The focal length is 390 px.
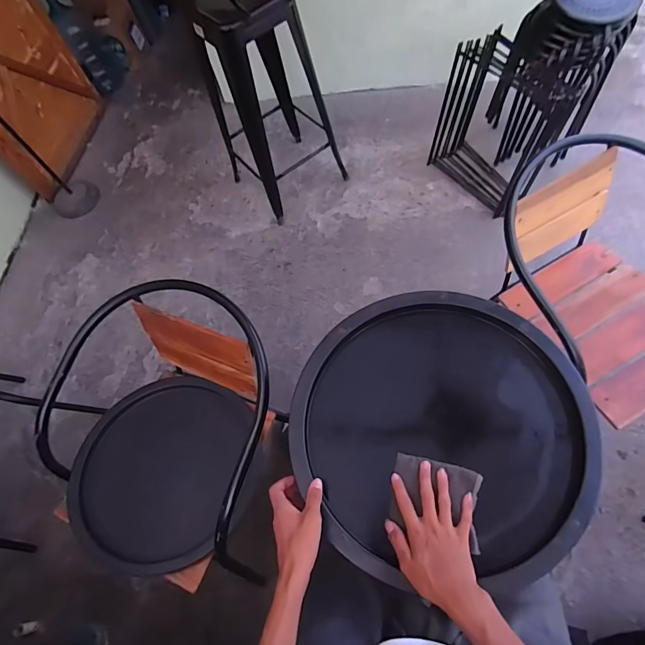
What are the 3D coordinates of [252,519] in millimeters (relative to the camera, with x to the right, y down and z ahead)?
(-166, 471, 908)

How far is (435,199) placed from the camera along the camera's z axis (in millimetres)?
1814

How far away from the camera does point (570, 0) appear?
4.311 feet

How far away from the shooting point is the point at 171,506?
841mm

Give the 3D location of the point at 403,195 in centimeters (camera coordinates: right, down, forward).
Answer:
(38.3, -58.8, 184.9)

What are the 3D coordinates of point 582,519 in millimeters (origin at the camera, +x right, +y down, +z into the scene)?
(354, 270, 499)

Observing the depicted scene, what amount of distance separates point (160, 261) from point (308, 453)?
1.49 m

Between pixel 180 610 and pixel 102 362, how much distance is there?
3.116 ft

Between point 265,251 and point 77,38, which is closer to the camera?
point 265,251

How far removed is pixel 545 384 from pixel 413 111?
6.197ft

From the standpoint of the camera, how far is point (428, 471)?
56.6cm

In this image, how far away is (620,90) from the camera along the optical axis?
6.340ft

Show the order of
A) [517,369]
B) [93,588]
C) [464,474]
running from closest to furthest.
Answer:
[464,474]
[517,369]
[93,588]

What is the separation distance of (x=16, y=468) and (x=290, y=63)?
2027 millimetres

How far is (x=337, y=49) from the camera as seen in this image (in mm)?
2026

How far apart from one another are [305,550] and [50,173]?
2.27 metres

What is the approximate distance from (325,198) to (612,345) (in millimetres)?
1336

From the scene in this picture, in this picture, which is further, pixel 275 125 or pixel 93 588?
pixel 275 125

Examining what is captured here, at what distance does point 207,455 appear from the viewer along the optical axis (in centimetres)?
88.7

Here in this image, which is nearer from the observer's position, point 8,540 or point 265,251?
point 8,540

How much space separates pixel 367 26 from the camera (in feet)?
6.36

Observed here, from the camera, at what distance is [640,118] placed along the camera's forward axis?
6.048 feet

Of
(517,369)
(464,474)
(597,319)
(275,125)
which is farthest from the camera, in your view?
(275,125)
